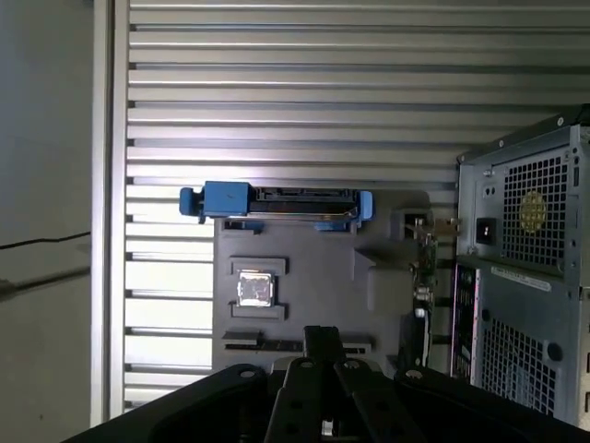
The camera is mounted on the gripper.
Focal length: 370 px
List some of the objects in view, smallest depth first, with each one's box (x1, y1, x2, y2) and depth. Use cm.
- silver computer case: [452, 106, 590, 429], 25.2 cm
- silver CPU chip: [237, 271, 275, 307], 35.8 cm

